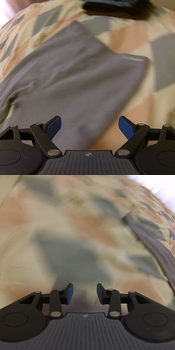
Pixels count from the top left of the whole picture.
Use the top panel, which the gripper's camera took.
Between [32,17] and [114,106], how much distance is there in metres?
0.597

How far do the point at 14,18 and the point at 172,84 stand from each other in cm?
131.2

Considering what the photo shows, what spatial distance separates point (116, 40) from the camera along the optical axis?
30.8cm

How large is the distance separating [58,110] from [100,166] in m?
0.194

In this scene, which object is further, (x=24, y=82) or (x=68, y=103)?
(x=24, y=82)

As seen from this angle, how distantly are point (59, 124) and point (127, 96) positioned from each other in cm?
12.8

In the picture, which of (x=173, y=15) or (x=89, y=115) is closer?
(x=89, y=115)

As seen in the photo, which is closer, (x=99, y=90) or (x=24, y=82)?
(x=99, y=90)

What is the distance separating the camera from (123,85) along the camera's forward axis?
206 mm

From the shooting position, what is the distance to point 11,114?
0.267 m

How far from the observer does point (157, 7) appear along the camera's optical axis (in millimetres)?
354

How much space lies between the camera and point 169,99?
17.6 cm

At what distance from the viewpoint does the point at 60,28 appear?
1.416 ft

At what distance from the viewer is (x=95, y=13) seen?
0.406 meters

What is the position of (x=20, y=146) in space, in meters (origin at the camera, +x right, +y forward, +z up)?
(-0.041, 0.056, -0.035)

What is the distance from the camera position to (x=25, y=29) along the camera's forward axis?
1.551 ft

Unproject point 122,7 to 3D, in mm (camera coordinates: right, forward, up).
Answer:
(116, 313, 270)

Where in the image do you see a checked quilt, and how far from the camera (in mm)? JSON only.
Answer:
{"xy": [168, 48], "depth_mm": 219}
